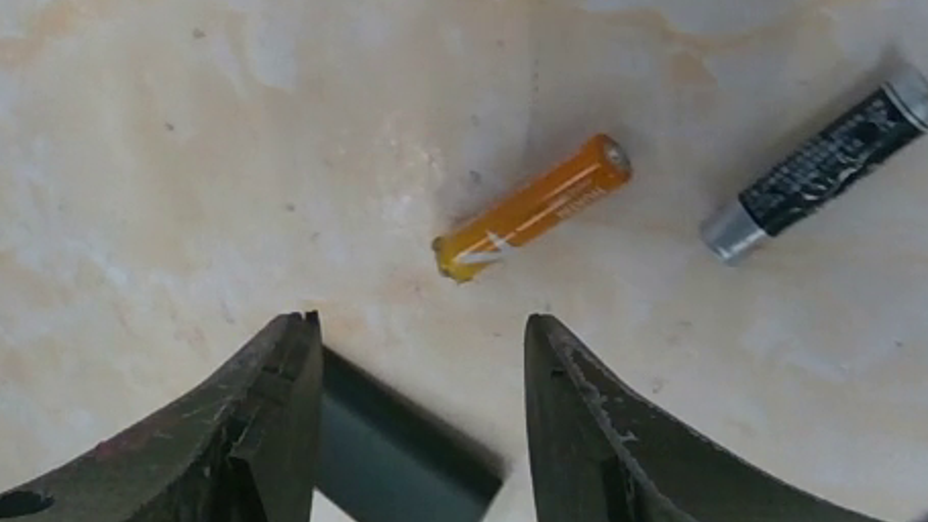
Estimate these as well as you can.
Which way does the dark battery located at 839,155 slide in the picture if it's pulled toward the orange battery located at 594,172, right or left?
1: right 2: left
2
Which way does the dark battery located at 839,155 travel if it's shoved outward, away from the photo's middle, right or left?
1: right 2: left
1
